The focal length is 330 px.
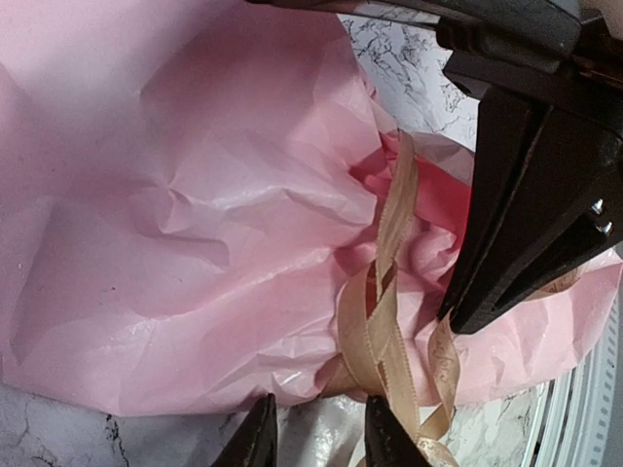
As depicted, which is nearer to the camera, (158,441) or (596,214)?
(596,214)

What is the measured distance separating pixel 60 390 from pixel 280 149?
0.10 m

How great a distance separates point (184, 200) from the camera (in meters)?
0.07

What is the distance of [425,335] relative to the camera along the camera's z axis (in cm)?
10.5

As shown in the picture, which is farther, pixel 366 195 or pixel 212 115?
pixel 366 195

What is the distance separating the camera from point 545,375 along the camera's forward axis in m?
0.12

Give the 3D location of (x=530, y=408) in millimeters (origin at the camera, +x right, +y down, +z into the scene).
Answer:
(123, 97, 146)

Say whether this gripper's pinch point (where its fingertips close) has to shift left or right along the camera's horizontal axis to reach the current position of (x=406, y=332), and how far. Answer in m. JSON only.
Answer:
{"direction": "right", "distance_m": 0.028}

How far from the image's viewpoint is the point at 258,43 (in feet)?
0.26

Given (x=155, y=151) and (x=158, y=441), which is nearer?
(x=155, y=151)

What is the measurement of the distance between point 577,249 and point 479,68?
6.9 centimetres

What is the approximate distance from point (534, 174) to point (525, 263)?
2.6cm

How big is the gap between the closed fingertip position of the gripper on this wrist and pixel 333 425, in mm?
28

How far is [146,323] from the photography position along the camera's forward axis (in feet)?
0.28

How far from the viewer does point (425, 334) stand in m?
0.10

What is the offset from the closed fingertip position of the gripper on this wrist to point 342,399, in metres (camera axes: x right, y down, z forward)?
(0.009, 0.009, 0.025)

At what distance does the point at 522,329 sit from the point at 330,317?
0.293 feet

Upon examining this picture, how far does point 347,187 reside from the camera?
0.10m

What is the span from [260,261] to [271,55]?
6.0 cm

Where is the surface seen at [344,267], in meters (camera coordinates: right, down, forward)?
(0.008, 0.009, 0.105)

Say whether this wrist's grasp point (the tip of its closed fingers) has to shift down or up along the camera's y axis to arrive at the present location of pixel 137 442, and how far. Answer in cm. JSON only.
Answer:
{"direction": "down", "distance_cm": 1.8}

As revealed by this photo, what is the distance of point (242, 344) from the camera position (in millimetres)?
89

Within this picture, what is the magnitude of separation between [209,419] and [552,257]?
0.13 meters

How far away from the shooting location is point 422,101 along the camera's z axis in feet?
0.65

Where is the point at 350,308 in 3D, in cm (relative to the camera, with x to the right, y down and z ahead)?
(1.0, 2.0, 9.4)
